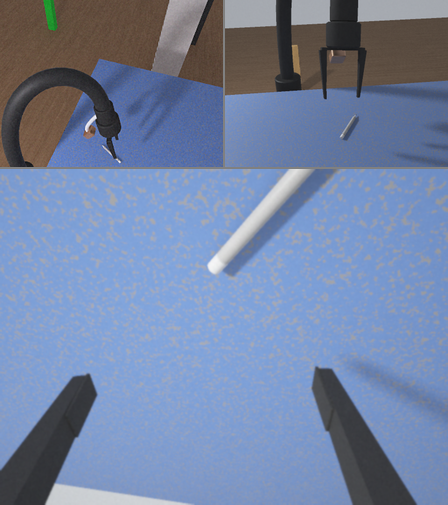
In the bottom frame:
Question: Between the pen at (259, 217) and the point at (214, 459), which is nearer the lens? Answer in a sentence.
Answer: When the point at (214, 459) and the pen at (259, 217) are compared by distance to the camera, the closer is the pen at (259, 217).

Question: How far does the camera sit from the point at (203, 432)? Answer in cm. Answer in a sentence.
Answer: Along the camera's viewing axis, the point at (203, 432) is 38.7 centimetres out.

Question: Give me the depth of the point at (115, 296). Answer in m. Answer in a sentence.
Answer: The point at (115, 296) is at a depth of 0.221 metres.

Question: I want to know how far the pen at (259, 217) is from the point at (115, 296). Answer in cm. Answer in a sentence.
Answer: The pen at (259, 217) and the point at (115, 296) sit about 11.9 centimetres from each other.

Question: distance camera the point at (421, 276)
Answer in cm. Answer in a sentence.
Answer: The camera sees the point at (421, 276) at a depth of 18.2 centimetres.

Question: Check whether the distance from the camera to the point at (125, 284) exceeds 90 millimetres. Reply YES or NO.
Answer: YES

